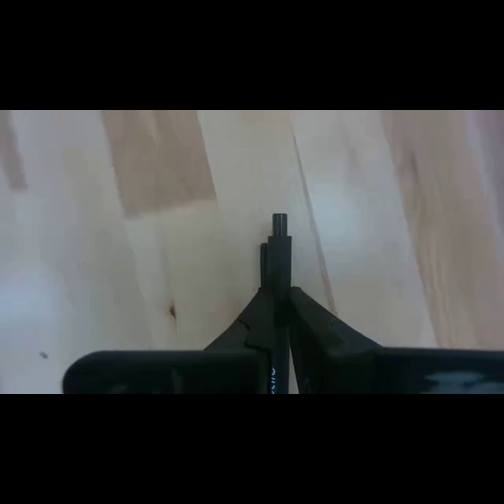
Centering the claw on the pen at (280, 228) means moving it 0.2 centimeters to the right and 2.7 centimeters up.
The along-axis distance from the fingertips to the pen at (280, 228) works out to 1.3 centimeters.
